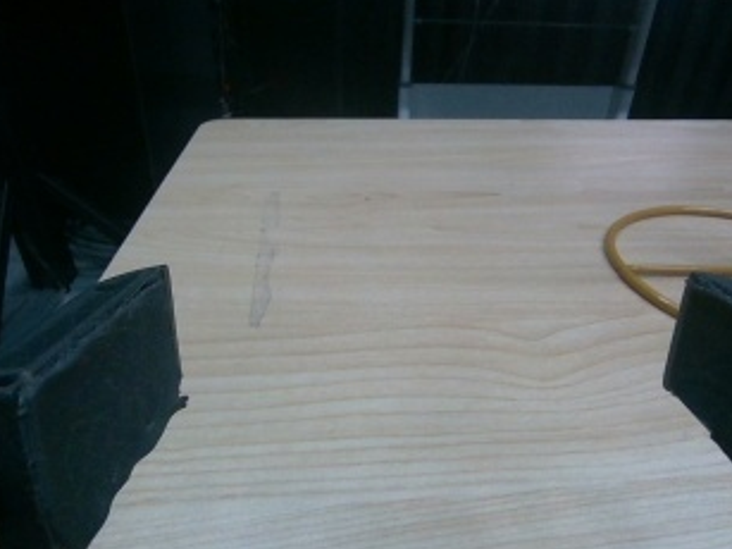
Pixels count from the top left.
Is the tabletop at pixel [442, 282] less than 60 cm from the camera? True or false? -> true
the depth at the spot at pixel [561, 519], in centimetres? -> Close to 14.9 cm.
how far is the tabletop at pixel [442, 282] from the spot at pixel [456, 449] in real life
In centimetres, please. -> About 10.4 cm, straight-line.
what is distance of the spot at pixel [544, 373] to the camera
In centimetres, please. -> 20.2 cm or so.
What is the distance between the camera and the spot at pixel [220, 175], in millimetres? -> It's 380 mm away.
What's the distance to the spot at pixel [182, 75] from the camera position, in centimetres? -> Roughly 128.1 cm from the viewpoint.
